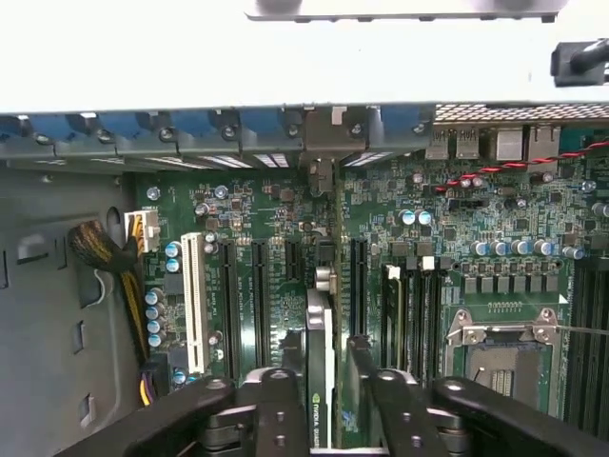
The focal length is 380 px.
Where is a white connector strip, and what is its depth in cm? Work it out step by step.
Position in the image: (193, 266)
Endpoints: (191, 233), (199, 372)
Size in the image = sqrt((199 - 191)^2 + (372 - 233)^2) = 139 px
Actual size ≈ 8.6 cm
Distance from the camera = focal length * actual size / size in the image = 380 * 8.6 / 139 = 23.5 cm
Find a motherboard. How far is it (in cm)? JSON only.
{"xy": [441, 264], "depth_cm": 22.4}
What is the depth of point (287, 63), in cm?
7.8
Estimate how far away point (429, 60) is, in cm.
7.9
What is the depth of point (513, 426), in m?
0.082
